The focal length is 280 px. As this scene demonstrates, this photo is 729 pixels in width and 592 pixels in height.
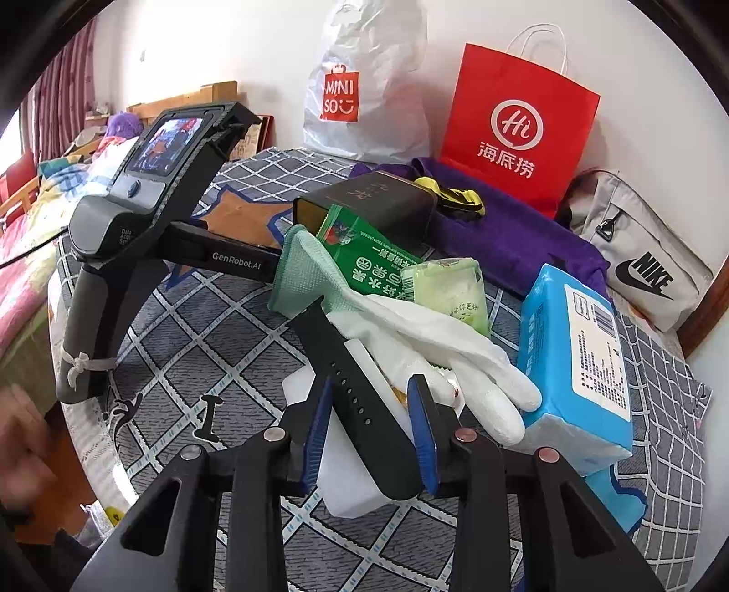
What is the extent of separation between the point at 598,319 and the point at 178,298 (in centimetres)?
34.3

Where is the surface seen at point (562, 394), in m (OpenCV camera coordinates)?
(0.107, 0.047, 0.124)

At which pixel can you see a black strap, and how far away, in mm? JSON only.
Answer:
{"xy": [359, 401], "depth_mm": 117}

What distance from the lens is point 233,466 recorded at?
0.065m

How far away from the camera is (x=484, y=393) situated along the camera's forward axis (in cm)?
13.3

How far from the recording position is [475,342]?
14.8 cm

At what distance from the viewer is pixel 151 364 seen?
0.493 feet

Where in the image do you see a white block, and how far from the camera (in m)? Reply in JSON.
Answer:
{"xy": [350, 473], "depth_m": 0.102}

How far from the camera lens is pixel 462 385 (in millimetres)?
139

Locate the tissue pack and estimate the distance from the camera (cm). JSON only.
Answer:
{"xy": [578, 351], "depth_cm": 14.6}

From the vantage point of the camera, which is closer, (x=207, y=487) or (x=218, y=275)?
(x=207, y=487)

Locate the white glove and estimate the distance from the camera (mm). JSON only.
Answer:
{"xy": [436, 337], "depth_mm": 144}

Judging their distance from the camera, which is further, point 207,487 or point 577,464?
point 577,464

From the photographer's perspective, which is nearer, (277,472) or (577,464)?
(277,472)

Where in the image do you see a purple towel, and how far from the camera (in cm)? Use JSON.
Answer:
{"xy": [514, 237], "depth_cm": 35.3}

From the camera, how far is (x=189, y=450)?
0.063m

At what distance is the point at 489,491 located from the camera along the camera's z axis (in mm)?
53

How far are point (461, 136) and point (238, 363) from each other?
18.13 inches

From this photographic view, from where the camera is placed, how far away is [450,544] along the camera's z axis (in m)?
0.110

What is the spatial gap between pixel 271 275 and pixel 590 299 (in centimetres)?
25.9

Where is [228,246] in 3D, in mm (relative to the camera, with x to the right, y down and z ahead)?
(-87, -39, 154)

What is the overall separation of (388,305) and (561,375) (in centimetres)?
11.1
